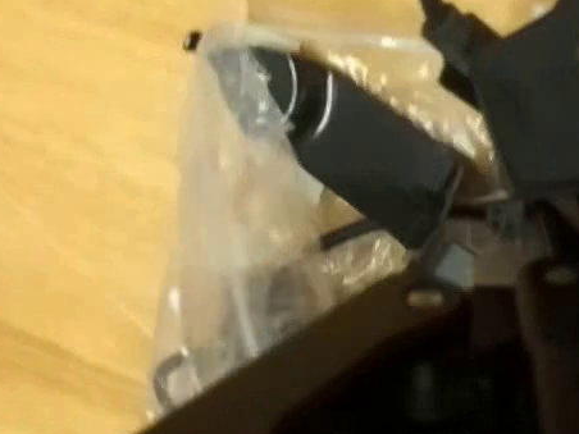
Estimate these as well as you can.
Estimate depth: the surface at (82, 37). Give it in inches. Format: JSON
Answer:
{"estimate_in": 11.3}
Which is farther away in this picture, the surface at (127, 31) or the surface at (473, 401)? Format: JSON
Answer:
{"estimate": "surface at (127, 31)"}
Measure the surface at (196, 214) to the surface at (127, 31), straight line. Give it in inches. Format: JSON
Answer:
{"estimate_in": 2.2}
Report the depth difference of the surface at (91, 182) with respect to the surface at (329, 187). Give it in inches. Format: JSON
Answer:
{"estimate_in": 3.5}
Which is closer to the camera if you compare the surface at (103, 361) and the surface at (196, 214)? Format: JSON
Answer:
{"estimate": "surface at (196, 214)"}
